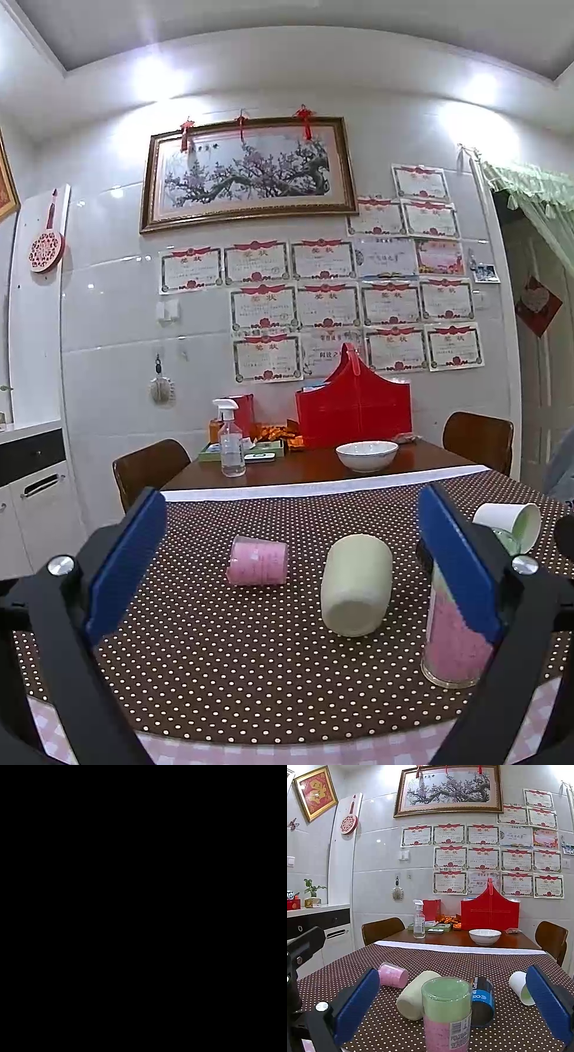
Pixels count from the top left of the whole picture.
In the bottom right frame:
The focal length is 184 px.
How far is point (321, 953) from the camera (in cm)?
119.9
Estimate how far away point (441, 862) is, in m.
1.468
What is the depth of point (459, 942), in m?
0.968
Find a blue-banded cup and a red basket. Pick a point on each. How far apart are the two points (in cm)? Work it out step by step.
Blue-banded cup: at (482, 1001), depth ≈ 30.6 cm
Red basket: at (490, 910), depth ≈ 125.6 cm
Gap across the image ≈ 28.1 cm
Depth gap = 125.6 - 30.6 = 95.0 cm
Straight-line distance = √(gap across the image² + depth gap²) = √(28.1² + 95.0²) = 99.1 cm
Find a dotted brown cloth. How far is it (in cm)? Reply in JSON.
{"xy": [510, 1044], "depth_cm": 25.2}
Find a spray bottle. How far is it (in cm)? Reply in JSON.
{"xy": [419, 919], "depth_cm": 103.7}
